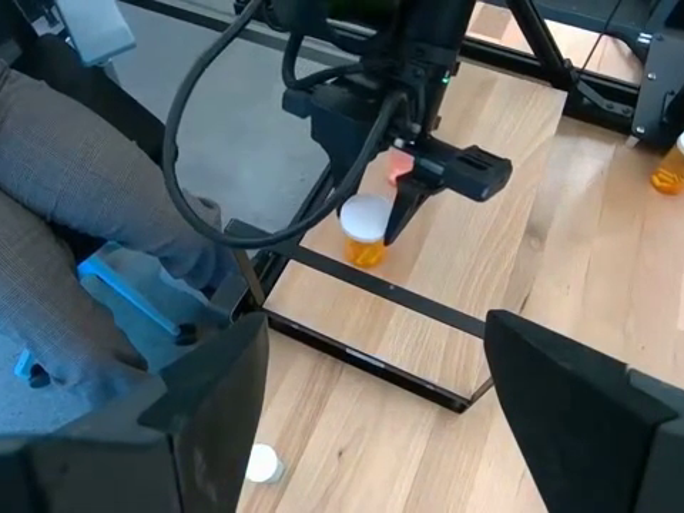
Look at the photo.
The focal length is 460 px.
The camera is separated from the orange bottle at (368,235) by 38.2 cm.
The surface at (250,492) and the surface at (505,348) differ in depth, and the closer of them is the surface at (505,348).
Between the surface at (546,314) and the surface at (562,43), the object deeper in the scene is the surface at (562,43).
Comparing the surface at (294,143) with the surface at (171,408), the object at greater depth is the surface at (294,143).
